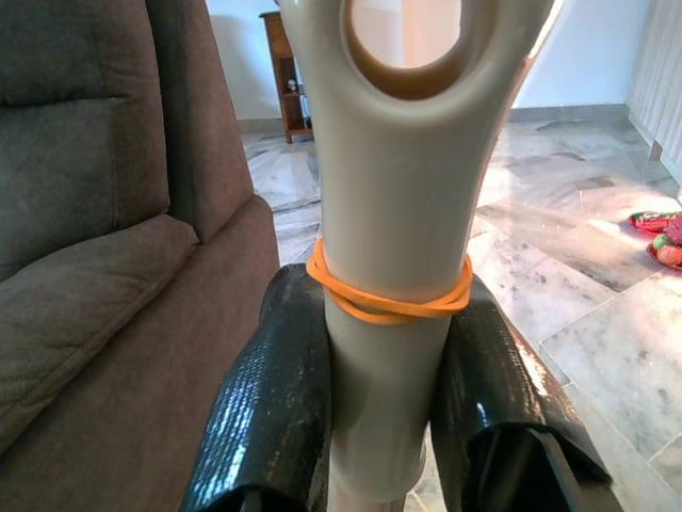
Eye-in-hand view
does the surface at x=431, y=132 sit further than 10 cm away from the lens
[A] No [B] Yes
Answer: A
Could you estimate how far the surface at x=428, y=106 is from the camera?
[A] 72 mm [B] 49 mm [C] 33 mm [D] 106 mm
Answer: A
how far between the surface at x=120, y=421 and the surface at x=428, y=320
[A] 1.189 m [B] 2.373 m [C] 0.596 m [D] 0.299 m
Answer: C
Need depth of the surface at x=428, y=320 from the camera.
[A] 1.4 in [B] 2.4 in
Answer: B
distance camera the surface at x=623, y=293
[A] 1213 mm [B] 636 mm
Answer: A
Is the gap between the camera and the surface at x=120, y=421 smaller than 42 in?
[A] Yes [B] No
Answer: A
